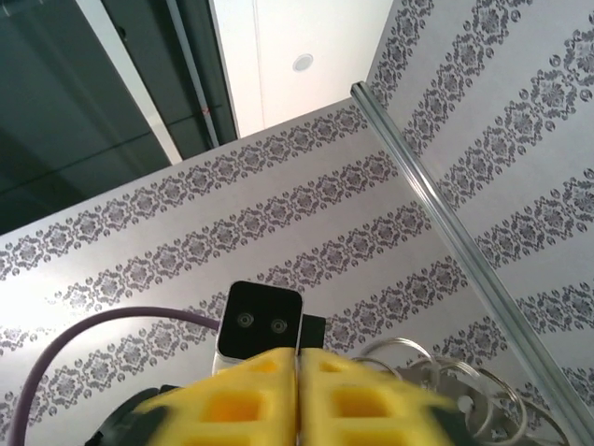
quick check: the point at [173, 148] or the point at [226, 110] closer to cam? Use a full sentence.
Comparing the point at [173, 148] with the point at [226, 110], the nearer to the camera is the point at [173, 148].
nearer the camera? the point at [457, 56] or the point at [295, 268]
Use a full sentence.
For the point at [457, 56] versus the point at [295, 268], closer to the camera is the point at [457, 56].
please estimate depth for the point at [63, 107]
Measure in metres. Use a full sentence.
The point at [63, 107] sits 2.864 metres from the camera.
Along the viewing direction, how far away is the point at [184, 180], in metres? Use a full sentence.
The photo places the point at [184, 180] at a depth of 0.770 metres.
distance from camera to the point at [261, 362], in metres? Use a full sentence.
The point at [261, 362] lies at roughly 0.081 metres from the camera.
